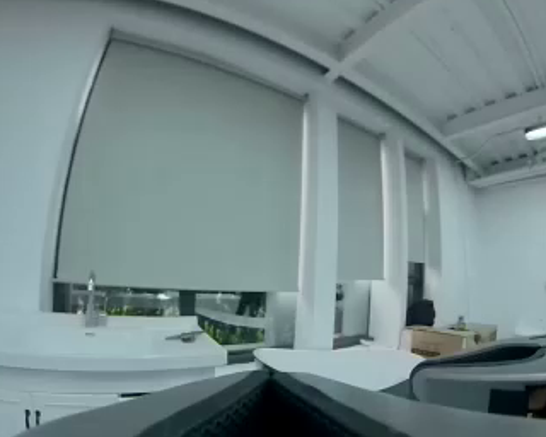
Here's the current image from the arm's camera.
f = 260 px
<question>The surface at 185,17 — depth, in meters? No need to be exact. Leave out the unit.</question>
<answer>1.47</answer>
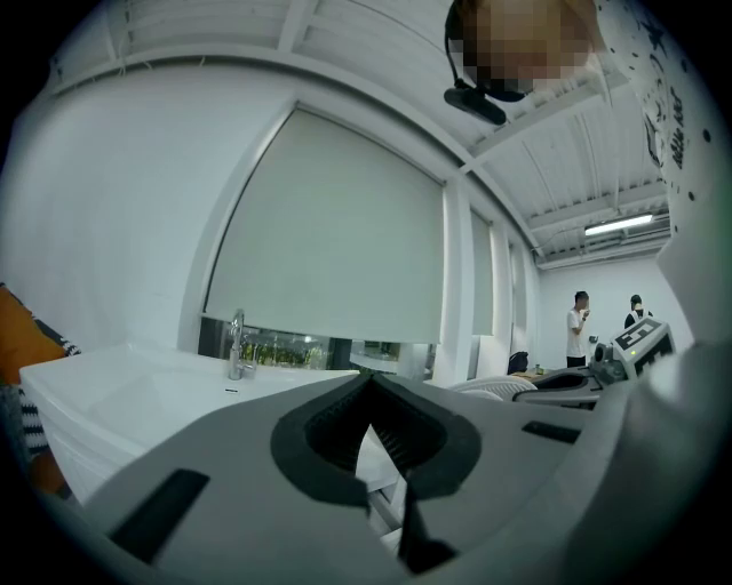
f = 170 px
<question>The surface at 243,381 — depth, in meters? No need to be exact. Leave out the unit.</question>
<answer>0.48</answer>
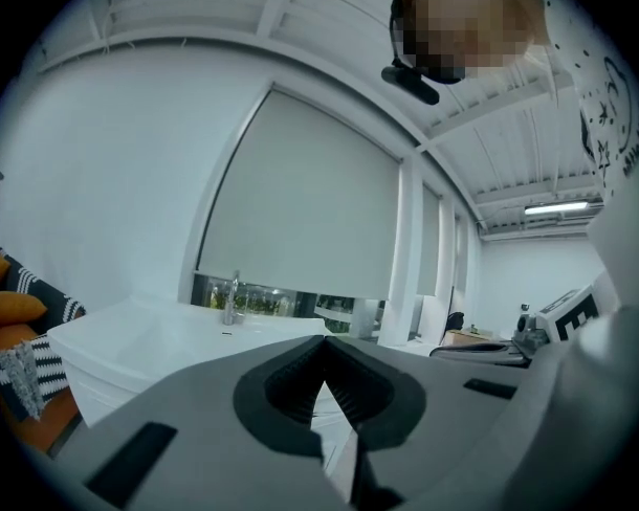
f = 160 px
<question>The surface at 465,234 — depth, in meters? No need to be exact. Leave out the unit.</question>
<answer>2.25</answer>
